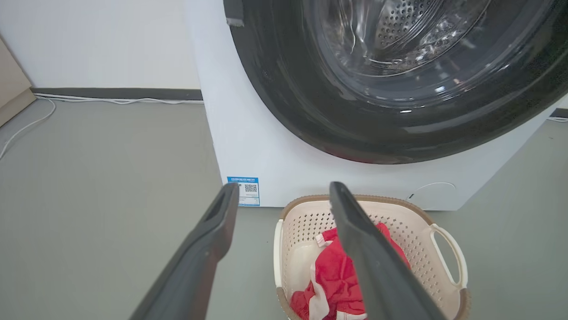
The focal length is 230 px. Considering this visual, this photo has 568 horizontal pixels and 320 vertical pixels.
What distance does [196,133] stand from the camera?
874 mm

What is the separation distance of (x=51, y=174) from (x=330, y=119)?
859mm

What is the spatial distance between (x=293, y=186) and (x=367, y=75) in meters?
0.279

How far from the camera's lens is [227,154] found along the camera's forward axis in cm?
47.3

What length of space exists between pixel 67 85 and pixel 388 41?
4.576 ft

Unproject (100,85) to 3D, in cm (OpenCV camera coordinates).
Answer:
(-86.5, -35.1, 107.6)

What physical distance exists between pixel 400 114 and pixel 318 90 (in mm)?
145

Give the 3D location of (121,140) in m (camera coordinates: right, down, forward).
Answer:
(-0.585, -0.070, 0.821)

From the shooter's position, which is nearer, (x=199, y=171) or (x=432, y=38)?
(x=432, y=38)

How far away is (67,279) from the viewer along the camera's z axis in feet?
1.506

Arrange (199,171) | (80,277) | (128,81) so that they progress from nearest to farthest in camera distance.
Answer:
(80,277) < (199,171) < (128,81)

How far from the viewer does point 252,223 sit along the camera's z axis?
0.582 metres

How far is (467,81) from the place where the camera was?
356 millimetres

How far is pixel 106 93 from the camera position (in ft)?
3.554

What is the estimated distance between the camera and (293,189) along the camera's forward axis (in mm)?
533

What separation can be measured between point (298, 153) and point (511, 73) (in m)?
0.368

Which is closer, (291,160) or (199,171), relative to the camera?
(291,160)

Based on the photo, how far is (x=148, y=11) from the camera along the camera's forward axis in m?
0.864

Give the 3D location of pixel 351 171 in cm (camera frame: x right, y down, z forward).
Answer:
(14.5, 2.4, 48.4)

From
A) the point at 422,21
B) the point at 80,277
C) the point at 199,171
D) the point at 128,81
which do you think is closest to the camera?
the point at 422,21

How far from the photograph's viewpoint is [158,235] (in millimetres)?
548

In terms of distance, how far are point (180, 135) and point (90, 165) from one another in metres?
0.292
